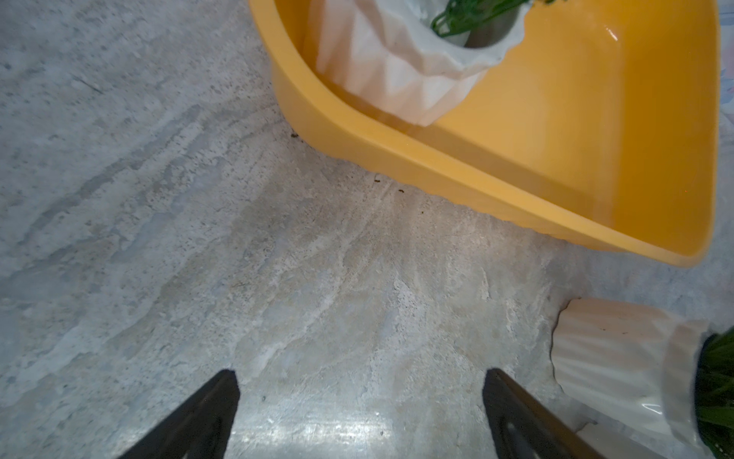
The z-distance from the camera to the spot at 351,418 is 16.0 centimetres.
The estimated depth of the spot at 398,114 from the camera is 12.2 centimetres.
Of the spot at 552,285 and the spot at 418,52, the camera is farther from the spot at 552,285.
The spot at 204,58 appears at a camera distance of 13.5 centimetres.
Looking through the camera, the spot at 507,390 is about 8.3 centimetres away.
The distance between the lens and the spot at 83,240 is 11.5 centimetres.
